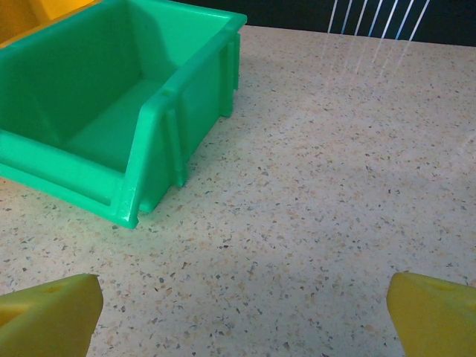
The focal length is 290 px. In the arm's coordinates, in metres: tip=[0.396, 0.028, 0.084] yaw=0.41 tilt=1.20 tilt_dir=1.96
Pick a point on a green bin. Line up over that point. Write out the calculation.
Green bin: at (113, 93)
Spot straight below the gripper: (236, 346)
Offset right in the picture ≈ -0.116 m
Offset up in the picture ≈ 0.205 m
Picture right, in the arm's axes = (cos(yaw), sin(yaw)) = (cos(0.41), sin(0.41)) = (0.917, 0.399)
Picture up, in the arm's axes = (-sin(yaw), cos(yaw)) = (-0.399, 0.917)
Move = offset right · picture right + offset up · picture up = -0.116 · (0.917, 0.399) + 0.205 · (-0.399, 0.917) = (-0.188, 0.142) m
Goal = tip + move = (0.396, 0.028) + (-0.188, 0.142) = (0.208, 0.170) m
Length of the move = √((-0.188)² + 0.142²) = 0.236 m
Lined up before the move (within 0.02 m)? 0.236 ≥ 0.02, so no
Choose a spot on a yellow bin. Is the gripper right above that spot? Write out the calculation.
Yellow bin: at (22, 16)
Spot straight below the gripper: (236, 346)
Offset right in the picture ≈ -0.216 m
Offset up in the picture ≈ 0.277 m
Picture right, in the arm's axes = (cos(yaw), sin(yaw)) = (cos(0.41), sin(0.41)) = (0.917, 0.399)
Picture up, in the arm's axes = (-sin(yaw), cos(yaw)) = (-0.399, 0.917)
Move = offset right · picture right + offset up · picture up = -0.216 · (0.917, 0.399) + 0.277 · (-0.399, 0.917) = (-0.309, 0.168) m
Goal = tip + move = (0.396, 0.028) + (-0.309, 0.168) = (0.087, 0.196) m
Length of the move = √((-0.309)² + 0.168²) = 0.352 m
Lined up (within 0.02 m)? 0.352 ≥ 0.02, so no
